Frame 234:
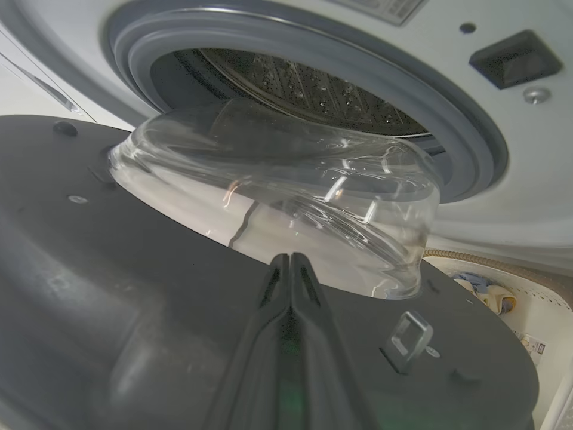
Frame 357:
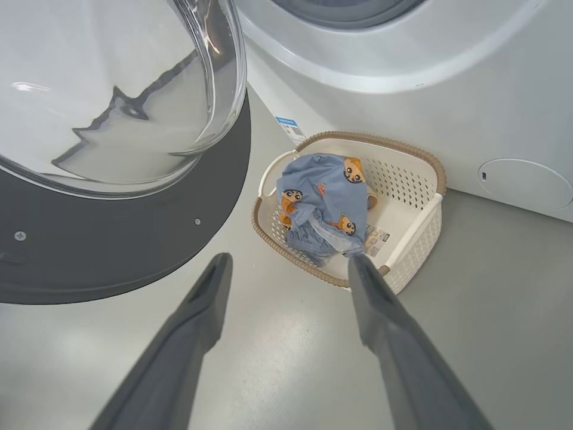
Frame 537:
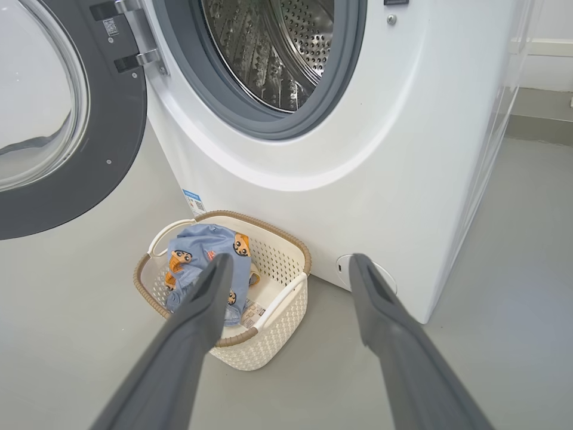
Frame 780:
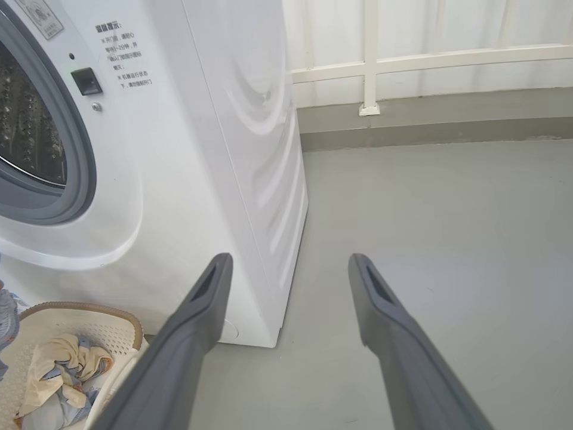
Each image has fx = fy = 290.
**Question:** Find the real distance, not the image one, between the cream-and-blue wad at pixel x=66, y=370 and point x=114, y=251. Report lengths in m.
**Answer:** 0.257 metres.

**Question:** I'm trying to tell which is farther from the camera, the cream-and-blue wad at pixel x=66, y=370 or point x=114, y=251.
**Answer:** The cream-and-blue wad at pixel x=66, y=370.

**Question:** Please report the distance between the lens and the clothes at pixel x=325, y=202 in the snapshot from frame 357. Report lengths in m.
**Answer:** 0.472 metres.

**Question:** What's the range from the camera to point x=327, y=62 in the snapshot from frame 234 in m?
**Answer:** 0.128 metres.

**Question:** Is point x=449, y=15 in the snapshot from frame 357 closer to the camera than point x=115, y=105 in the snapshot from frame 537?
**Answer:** Yes.

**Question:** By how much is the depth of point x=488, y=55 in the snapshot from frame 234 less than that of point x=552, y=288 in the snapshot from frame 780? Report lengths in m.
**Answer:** 0.415 metres.

